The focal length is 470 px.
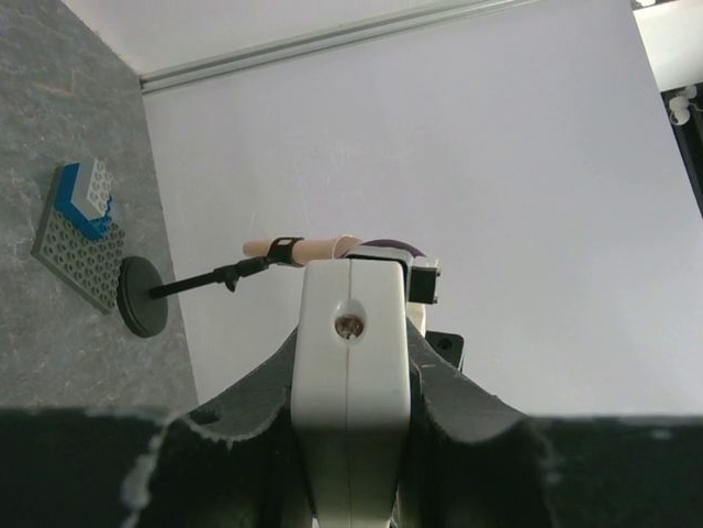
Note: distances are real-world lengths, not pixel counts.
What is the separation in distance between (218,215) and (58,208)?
1.219ft

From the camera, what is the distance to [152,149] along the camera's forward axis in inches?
34.71

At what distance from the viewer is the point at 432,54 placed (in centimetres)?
89.1

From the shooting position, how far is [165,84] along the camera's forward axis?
904 mm

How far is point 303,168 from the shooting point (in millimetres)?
881

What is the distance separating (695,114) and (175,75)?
2.210 metres

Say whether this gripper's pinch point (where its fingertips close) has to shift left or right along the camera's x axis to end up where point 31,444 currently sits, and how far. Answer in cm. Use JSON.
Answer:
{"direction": "left", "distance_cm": 2.4}

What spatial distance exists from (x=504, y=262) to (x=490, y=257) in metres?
0.026

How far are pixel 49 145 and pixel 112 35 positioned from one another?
1.068ft

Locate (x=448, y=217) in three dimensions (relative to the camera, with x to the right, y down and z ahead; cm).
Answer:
(17.6, -8.4, 85.4)

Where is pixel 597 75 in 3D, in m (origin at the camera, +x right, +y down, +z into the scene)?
(0.459, -0.352, 0.867)

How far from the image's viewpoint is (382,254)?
297mm

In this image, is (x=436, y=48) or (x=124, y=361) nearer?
(x=124, y=361)

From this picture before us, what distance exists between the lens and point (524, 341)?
821mm

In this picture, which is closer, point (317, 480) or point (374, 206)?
point (317, 480)

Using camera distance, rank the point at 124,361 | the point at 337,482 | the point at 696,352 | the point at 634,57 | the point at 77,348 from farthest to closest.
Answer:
the point at 634,57 → the point at 696,352 → the point at 124,361 → the point at 77,348 → the point at 337,482

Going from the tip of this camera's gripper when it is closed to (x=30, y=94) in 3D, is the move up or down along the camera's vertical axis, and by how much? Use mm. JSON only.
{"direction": "up", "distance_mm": 209}

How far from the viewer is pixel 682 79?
186.9cm

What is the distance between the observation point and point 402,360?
83 millimetres

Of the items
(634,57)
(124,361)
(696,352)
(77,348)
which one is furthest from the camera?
(634,57)

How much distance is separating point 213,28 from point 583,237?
0.746m

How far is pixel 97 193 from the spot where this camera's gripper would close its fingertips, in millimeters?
488

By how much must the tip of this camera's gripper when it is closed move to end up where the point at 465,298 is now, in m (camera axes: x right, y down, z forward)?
(0.201, 0.042, 0.687)

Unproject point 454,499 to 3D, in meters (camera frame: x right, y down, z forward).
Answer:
(0.012, 0.028, 0.056)

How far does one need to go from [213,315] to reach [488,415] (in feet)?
2.713

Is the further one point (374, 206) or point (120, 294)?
point (374, 206)

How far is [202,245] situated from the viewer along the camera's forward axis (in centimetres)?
87.4
